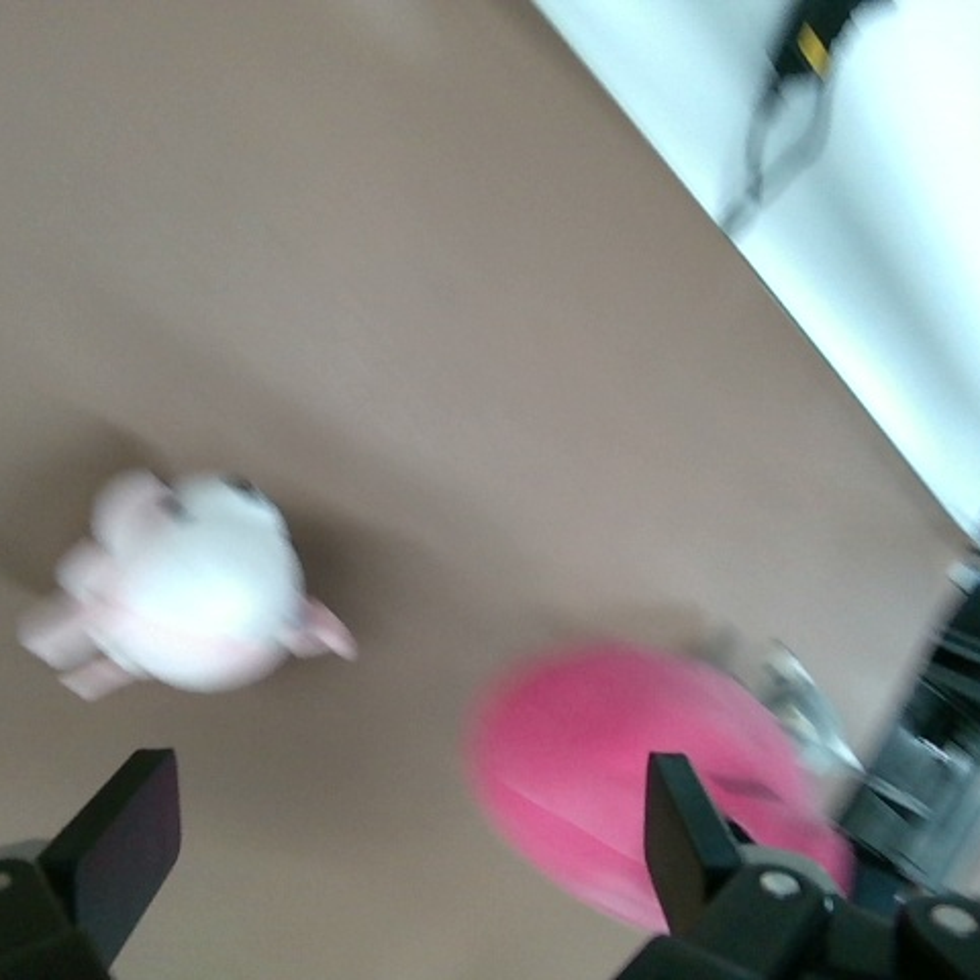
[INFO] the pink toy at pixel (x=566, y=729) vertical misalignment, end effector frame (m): down 0.029
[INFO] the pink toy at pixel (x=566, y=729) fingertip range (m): 0.125
